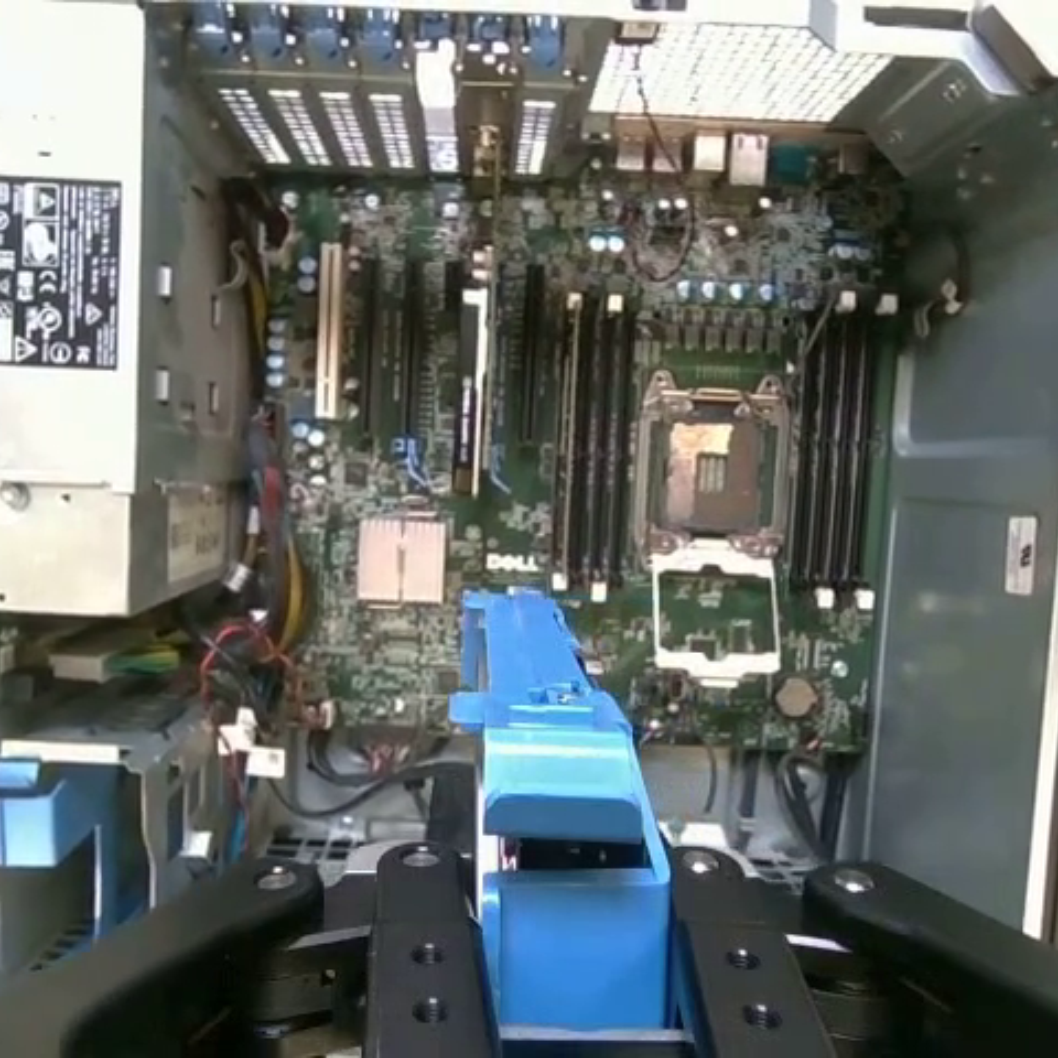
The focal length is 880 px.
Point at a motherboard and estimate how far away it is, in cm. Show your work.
Position in the image: (600, 391)
Opposite edges: (285, 429), (882, 452)
Apparent span = sqrt((882 - 285)**2 + (452 - 429)**2) = 597 px
Physical span ~ 30.8 cm
Distance from the camera = focal length * physical span / apparent span = 880 * 30.8 / 597 = 45.4 cm
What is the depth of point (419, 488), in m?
0.453
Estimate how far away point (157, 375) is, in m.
0.323
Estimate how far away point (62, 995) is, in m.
0.087
